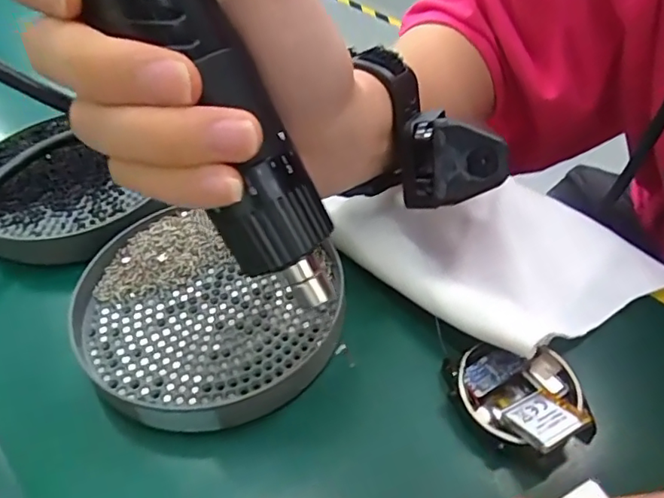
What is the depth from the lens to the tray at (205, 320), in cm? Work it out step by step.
Opposite edges: (68, 315), (344, 315)
Actual size parallel to the image plane ≈ 11.9 cm
Size in the image = 344 − 68 = 276 px
Focal length ≈ 540 px
Distance = focal length × actual size / size in the image = 540 × 11.9 / 276 = 23.3 cm
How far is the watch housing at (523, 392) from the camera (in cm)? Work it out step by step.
Opposite edges: (460, 398), (585, 398)
Actual size parallel to the image plane ≈ 4.6 cm
Size in the image = 585 − 460 = 125 px
Distance = focal length × actual size / size in the image = 540 × 4.6 / 125 = 19.9 cm
